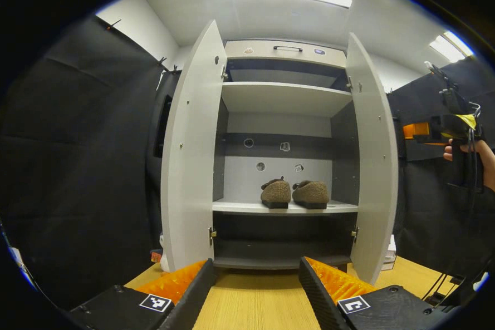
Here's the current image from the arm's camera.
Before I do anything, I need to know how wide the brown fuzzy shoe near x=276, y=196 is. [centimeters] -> 8 centimeters
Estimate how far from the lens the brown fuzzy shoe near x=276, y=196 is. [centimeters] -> 47 centimeters
